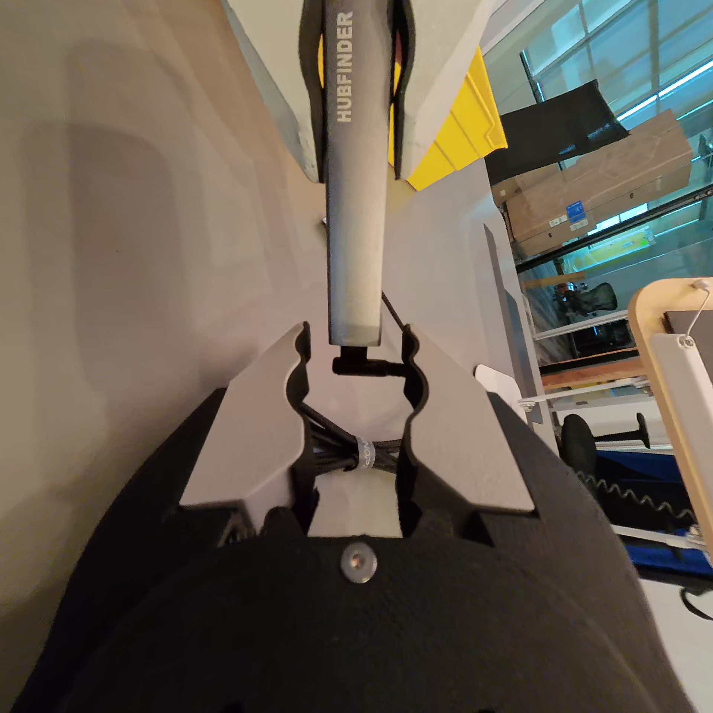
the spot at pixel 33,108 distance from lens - 11.3 centimetres
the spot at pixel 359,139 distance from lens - 9.5 centimetres
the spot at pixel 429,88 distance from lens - 8.4 centimetres
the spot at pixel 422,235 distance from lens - 35.7 centimetres
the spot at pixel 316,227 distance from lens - 21.7 centimetres
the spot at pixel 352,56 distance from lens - 8.8 centimetres
